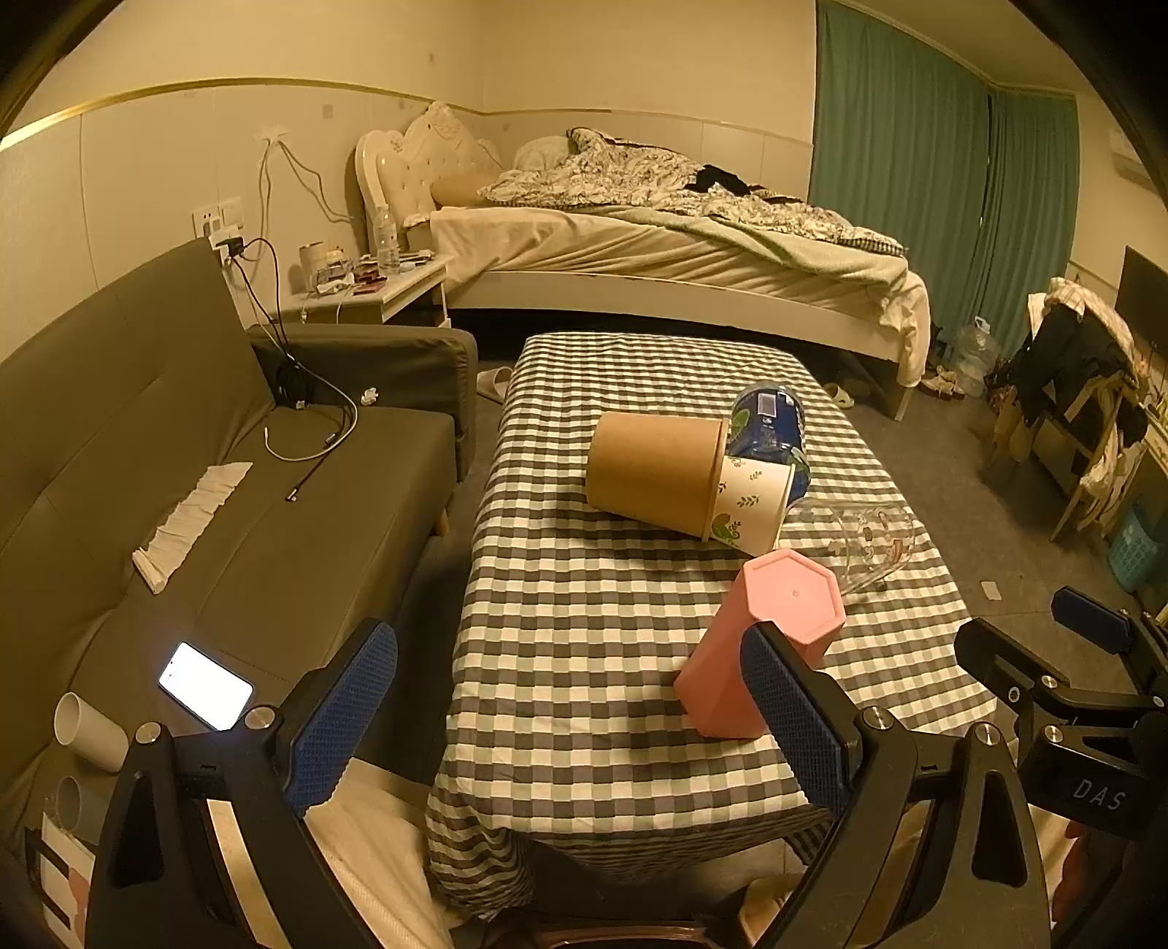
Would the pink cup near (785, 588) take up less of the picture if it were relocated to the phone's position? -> yes
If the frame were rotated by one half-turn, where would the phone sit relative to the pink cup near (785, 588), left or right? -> right
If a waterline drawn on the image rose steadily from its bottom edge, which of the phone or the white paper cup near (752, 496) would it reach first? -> the phone
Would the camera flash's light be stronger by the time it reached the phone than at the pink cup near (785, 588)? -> no
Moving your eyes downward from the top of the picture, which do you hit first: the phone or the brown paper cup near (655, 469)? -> the brown paper cup
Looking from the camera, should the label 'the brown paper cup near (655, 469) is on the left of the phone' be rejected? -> yes
